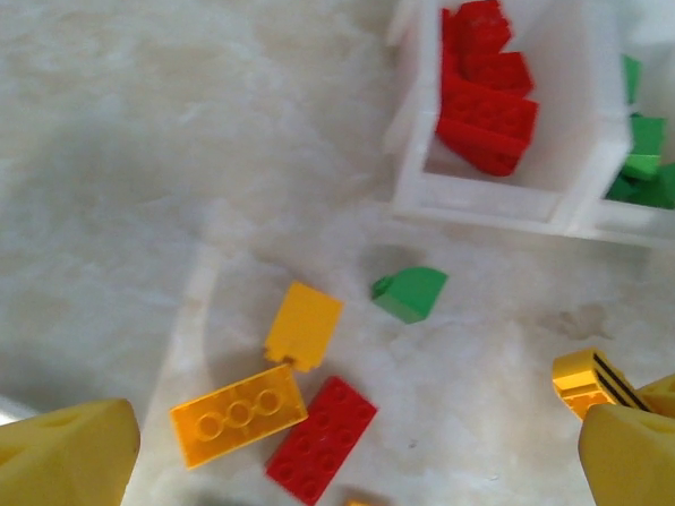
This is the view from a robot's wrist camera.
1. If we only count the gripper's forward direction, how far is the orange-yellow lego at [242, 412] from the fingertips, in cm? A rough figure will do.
About 11 centimetres.
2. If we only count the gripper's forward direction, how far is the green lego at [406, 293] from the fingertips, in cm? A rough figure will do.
About 16 centimetres.
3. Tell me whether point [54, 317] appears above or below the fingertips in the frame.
Point [54, 317] appears above the fingertips in the frame.
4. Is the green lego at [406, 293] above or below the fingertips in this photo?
In the photo, the green lego at [406, 293] is above the fingertips.
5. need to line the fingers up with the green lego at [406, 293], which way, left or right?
Right, I think.
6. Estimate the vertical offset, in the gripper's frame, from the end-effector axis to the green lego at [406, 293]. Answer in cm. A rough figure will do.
The up/down move of the end effector in its own frame that lines it up with the green lego at [406, 293] is 6 centimetres down.
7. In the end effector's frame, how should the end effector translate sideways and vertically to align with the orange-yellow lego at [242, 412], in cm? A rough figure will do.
It's 6 centimetres to the left and 10 centimetres down.
